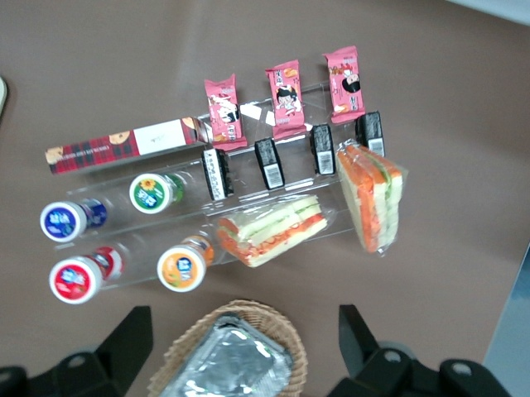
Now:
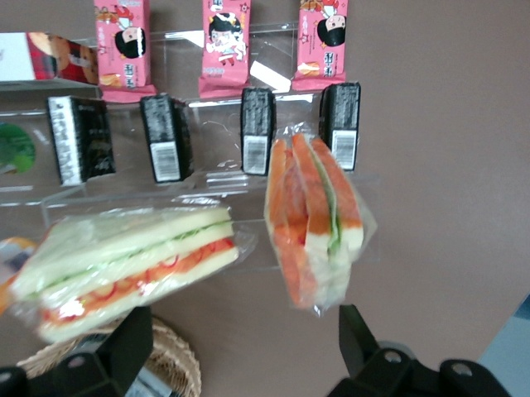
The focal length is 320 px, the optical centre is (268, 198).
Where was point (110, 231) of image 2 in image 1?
[262, 212]
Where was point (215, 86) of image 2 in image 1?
[284, 129]
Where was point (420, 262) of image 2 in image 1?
[444, 227]
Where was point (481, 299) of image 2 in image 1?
[497, 248]
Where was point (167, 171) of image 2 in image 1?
[275, 181]
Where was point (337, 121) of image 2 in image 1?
[369, 134]
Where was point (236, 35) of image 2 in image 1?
[293, 97]
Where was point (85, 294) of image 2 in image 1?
[264, 241]
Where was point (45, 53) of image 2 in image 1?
[190, 128]
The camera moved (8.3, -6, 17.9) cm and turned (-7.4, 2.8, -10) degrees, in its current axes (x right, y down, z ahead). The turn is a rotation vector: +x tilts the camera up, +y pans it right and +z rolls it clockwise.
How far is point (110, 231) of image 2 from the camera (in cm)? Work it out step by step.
Match in image 1: (262, 212)
Lens distortion: small
With the camera's turn undone = (262, 212) rotated by (7.4, -2.8, 10) degrees = (248, 168)
Parallax in x = 248 − 110 = 138 px
Pixels from centre = 248 − 268 = -20 px
Depth = (focal length × move right − pixels from centre × move ahead) ÷ parallax = (320 × 8.3 − (-20) × 17.9) ÷ 138 = (2656 − (-358)) ÷ 138 = 3014 ÷ 138 = 21.8 cm
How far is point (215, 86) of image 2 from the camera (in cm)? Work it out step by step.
Match in image 1: (284, 129)
Lens distortion: small
With the camera's turn undone = (284, 129) rotated by (7.4, -2.8, 10) degrees = (285, 87)
Parallax in x = 285 − 215 = 70 px
Pixels from centre = 285 − 268 = 17 px
Depth = (focal length × move right − pixels from centre × move ahead) ÷ parallax = (320 × 8.3 − 17 × 17.9) ÷ 70 = (2656 − 304.3) ÷ 70 = 2351.7 ÷ 70 = 33.6 cm
